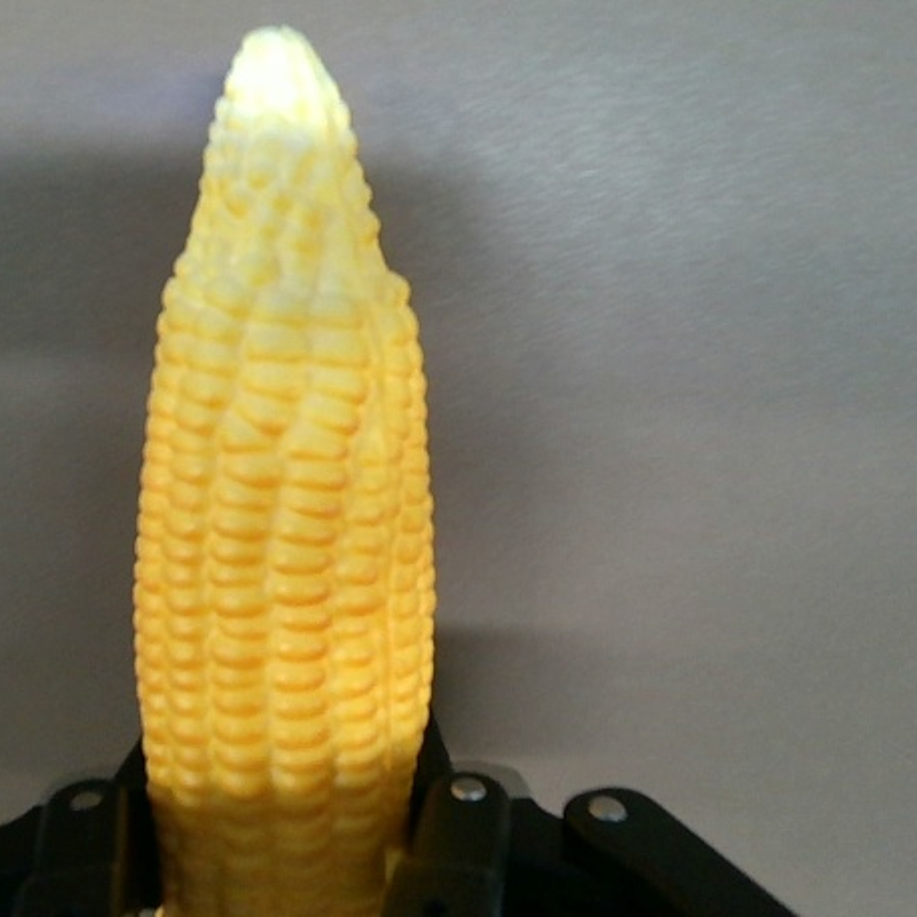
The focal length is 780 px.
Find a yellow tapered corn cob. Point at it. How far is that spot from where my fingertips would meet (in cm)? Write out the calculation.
Where the fingertips would meet: pixel (299, 721), depth ≈ 16.4 cm
Yellow tapered corn cob: pixel (285, 546), depth ≈ 10.1 cm
Ahead = object depth - fingertip depth = 10.1 - 16.4 = -6.3 cm
Right of the fingertips ≈ 0.2 cm
Down from the fingertips ≈ -4.6 cm
Straight-line distance = √(ahead² + right² + down²) = √((-6.3)² + 0.2² + (-4.6)²) = 7.8 cm
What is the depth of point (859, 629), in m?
0.148
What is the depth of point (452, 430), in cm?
13.7
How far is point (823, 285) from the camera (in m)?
0.130
